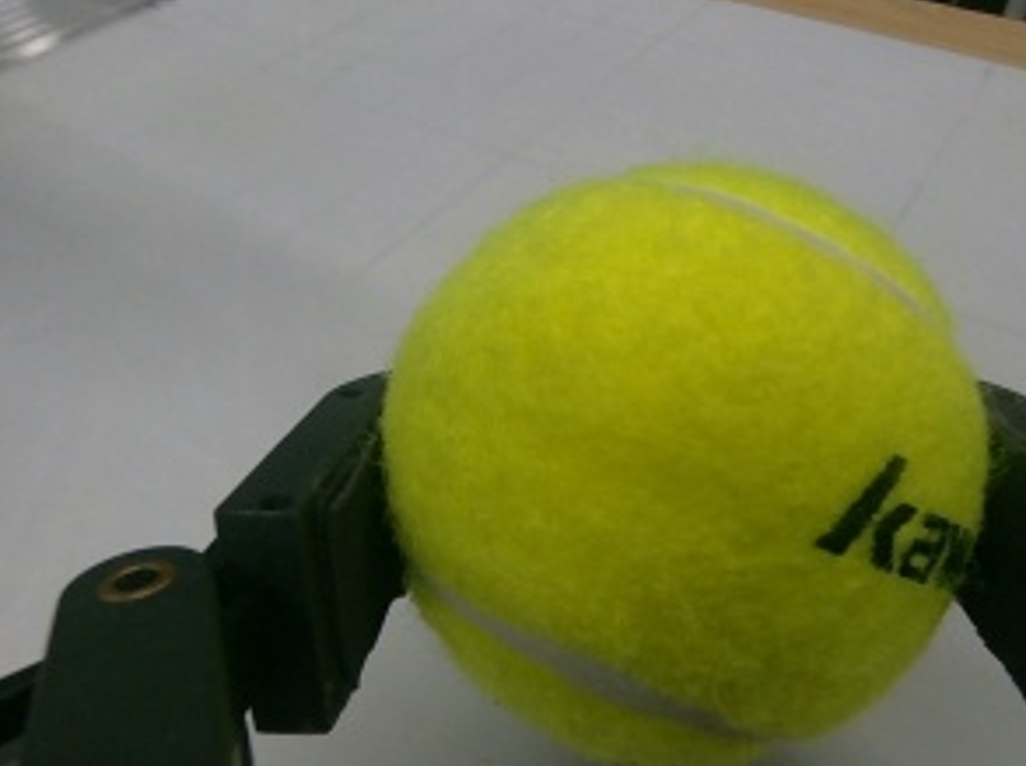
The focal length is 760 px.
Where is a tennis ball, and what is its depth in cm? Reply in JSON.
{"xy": [684, 428], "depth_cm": 5.0}
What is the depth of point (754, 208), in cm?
6.0
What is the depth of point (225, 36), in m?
0.308
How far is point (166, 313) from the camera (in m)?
0.200
